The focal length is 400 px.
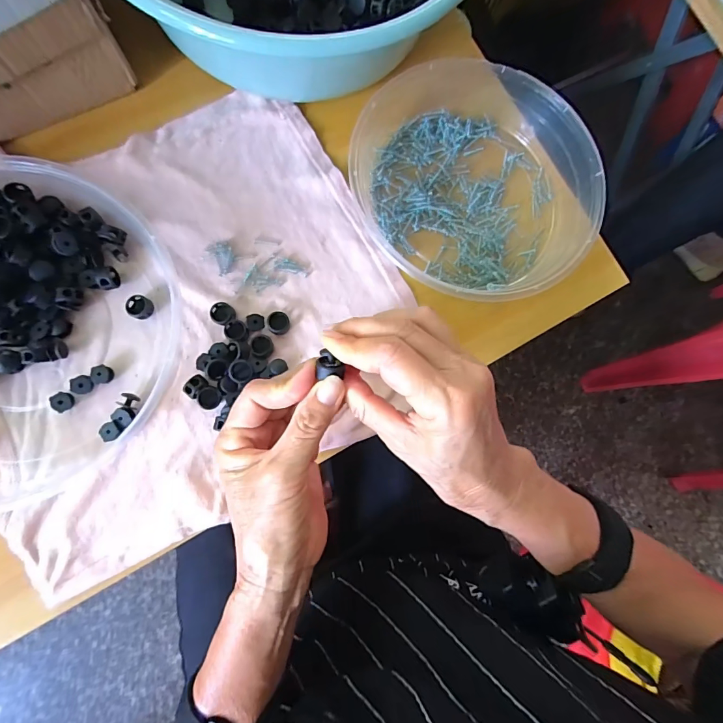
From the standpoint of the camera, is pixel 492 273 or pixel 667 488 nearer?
pixel 492 273

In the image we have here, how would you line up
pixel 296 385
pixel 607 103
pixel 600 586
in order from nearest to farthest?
1. pixel 296 385
2. pixel 600 586
3. pixel 607 103

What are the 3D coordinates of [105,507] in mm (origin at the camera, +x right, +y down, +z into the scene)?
(-179, 102, 279)

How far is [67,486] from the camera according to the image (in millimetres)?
279

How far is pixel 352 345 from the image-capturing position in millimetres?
215

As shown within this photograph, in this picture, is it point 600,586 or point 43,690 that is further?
point 43,690

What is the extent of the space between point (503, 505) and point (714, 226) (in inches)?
27.20

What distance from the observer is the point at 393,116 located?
341 mm

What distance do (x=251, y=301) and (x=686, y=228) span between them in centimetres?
75.9

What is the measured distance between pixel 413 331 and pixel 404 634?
0.747 ft

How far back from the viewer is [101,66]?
304mm

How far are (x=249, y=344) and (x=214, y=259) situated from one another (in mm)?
77

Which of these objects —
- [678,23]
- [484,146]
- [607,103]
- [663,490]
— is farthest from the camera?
[663,490]

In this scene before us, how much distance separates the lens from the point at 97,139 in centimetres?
35.1

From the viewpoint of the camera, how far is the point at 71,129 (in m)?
0.34

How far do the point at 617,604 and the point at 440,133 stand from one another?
390mm

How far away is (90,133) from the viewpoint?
1.134 ft

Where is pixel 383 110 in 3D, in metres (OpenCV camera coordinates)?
(0.018, -0.206, 0.327)

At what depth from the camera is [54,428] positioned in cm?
28.9

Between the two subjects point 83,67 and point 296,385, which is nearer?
point 296,385

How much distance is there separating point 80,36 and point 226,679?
422 mm

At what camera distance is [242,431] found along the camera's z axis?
0.23 metres

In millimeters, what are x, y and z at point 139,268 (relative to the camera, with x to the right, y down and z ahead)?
(-176, -74, 315)
